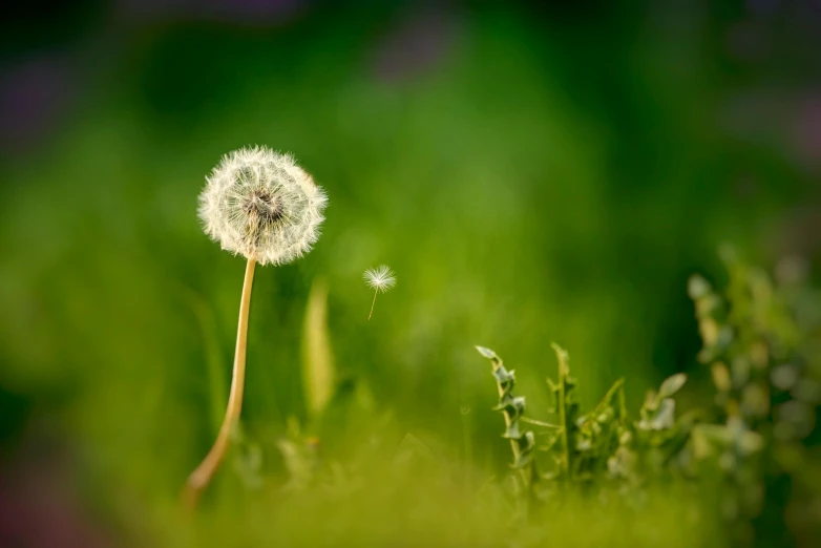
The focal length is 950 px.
> How far is the green leaf seen at (317, 352) located from the dandelion stem seen at (233, 401)?
3.7 centimeters
> Measure the straight-line distance from the small green plant seen at (514, 427) to the spot at pixel (394, 395).
5.6 centimeters
> quick q: the green leaf seen at (317, 352) under 70 centimeters from the cam? Return a boolean.
true
> Which object, the spot at pixel (683, 75) or the spot at pixel (394, 395), has more distance to the camera?
the spot at pixel (683, 75)
> How far from the camera would you say the dandelion stem seen at (233, 401) is?
35.8 centimeters
